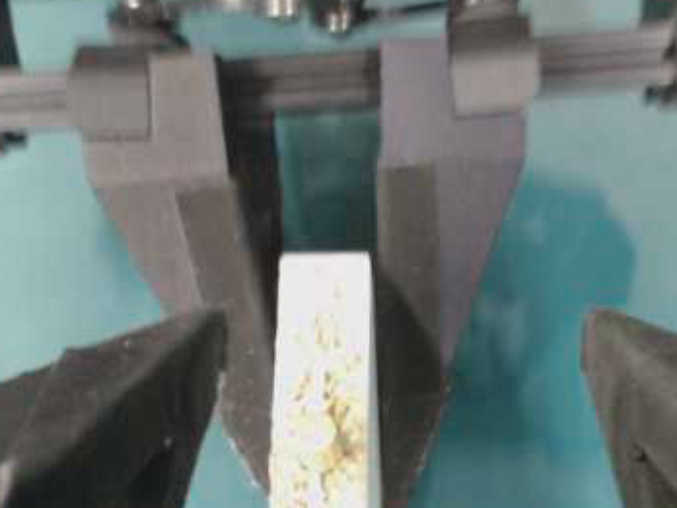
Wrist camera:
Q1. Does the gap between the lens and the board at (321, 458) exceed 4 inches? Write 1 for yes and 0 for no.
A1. 1

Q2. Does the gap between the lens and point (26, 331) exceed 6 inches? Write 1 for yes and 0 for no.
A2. 1

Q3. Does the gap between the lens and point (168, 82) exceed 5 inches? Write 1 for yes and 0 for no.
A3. 1

